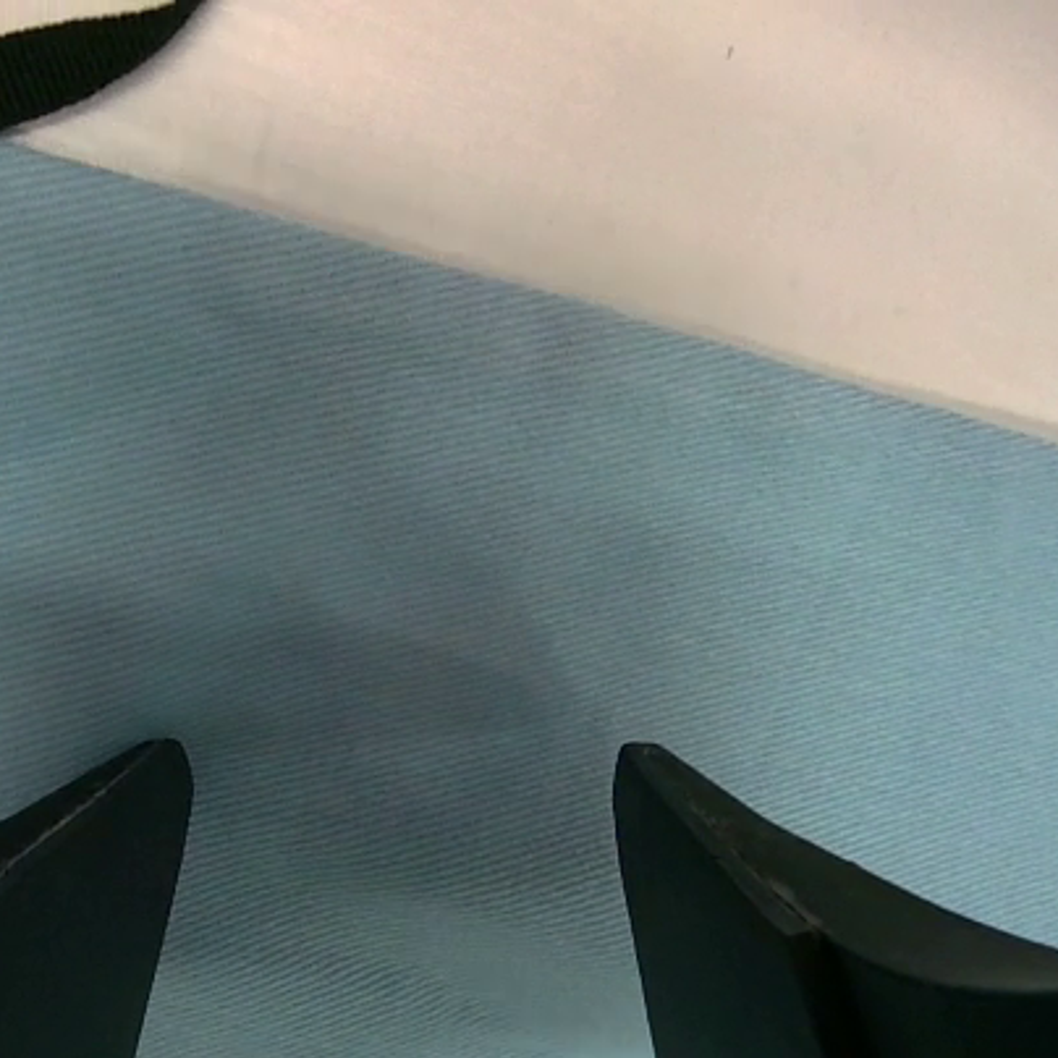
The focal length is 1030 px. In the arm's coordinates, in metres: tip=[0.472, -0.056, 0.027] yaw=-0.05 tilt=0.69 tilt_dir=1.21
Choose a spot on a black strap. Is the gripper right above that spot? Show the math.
Black strap: at (43, 64)
Where the gripper would land: (385, 740)
Offset right in the picture ≈ -0.043 m
Offset up in the picture ≈ 0.091 m
Picture right, in the arm's axes = (cos(yaw), sin(yaw)) = (cos(-0.05), sin(-0.05)) = (0.999, -0.050)
Picture up, in the arm's axes = (-sin(yaw), cos(yaw)) = (0.050, 0.999)
Move = offset right × picture right + offset up × picture up = -0.043 × (0.999, -0.050) + 0.091 × (0.050, 0.999) = (-0.038, 0.093) m
New position = tip + move = (0.472, -0.056) + (-0.038, 0.093) = (0.434, 0.037) m
Distance to move = √((-0.038)² + 0.093²) = 0.100 m
Lined up (within 0.02 m)? 0.100 ≥ 0.02, so no
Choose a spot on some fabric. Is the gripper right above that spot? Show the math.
Fabric: at (399, 501)
Where the gripper would land: (385, 740)
Offset right in the picture ≈ 0.002 m
Offset up in the picture ≈ 0.036 m
Picture right, in the arm's axes = (cos(yaw), sin(yaw)) = (cos(-0.05), sin(-0.05)) = (0.999, -0.050)
Picture up, in the arm's axes = (-sin(yaw), cos(yaw)) = (0.050, 0.999)
Move = offset right × picture right + offset up × picture up = 0.002 × (0.999, -0.050) + 0.036 × (0.050, 0.999) = (0.004, 0.036) m
New position = tip + move = (0.472, -0.056) + (0.004, 0.036) = (0.476, -0.020) m
Distance to move = √(0.004² + 0.036²) = 0.036 m
Lined up (within 0.02 m)? 0.036 ≥ 0.02, so no
